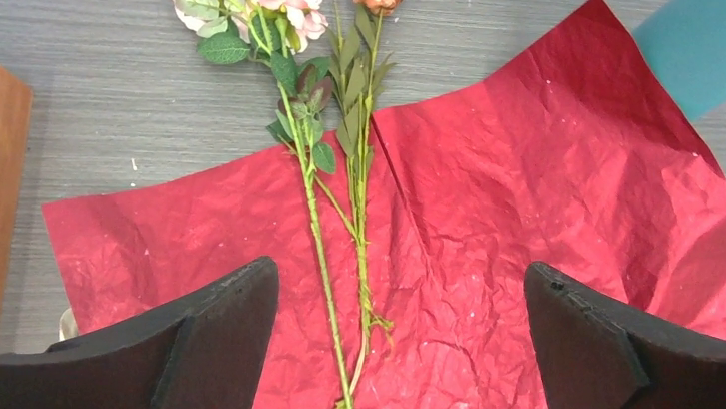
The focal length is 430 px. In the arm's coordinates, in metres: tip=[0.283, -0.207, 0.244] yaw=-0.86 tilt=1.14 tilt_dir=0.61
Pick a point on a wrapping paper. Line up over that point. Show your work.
Wrapping paper: at (549, 165)
Spot straight below the gripper: (347, 306)
Gap right in the picture ≈ 0.179 m
Gap up in the picture ≈ 0.127 m
Picture right, in the arm's axes = (cos(yaw), sin(yaw)) = (cos(-0.86), sin(-0.86)) = (0.652, -0.758)
Picture up, in the arm's axes = (-sin(yaw), cos(yaw)) = (0.758, 0.652)
Move = gap right * picture right + gap up * picture up = 0.179 * (0.652, -0.758) + 0.127 * (0.758, 0.652) = (0.213, -0.053) m
Target = tip + move = (0.283, -0.207) + (0.213, -0.053) = (0.496, -0.260) m
Length of the move = sqrt(0.213^2 + (-0.053)^2) = 0.219 m
Already lined up (within 0.02 m)? 0.219 >= 0.02, so no
